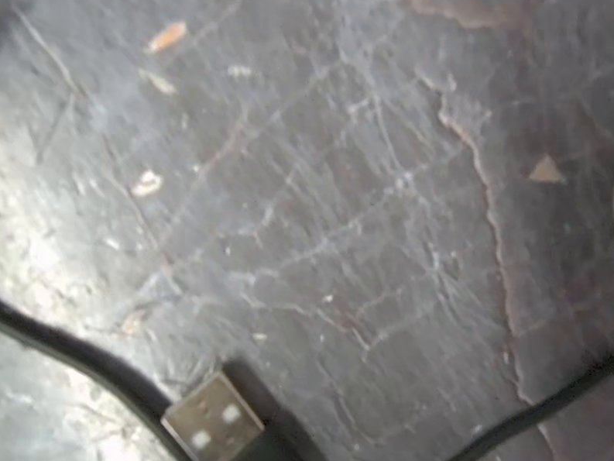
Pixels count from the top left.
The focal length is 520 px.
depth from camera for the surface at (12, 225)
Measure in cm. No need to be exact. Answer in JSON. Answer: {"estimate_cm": 9}
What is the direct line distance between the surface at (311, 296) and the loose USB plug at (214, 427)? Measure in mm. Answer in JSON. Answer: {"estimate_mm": 28}
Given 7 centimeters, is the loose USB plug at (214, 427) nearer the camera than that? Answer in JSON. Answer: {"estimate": false}
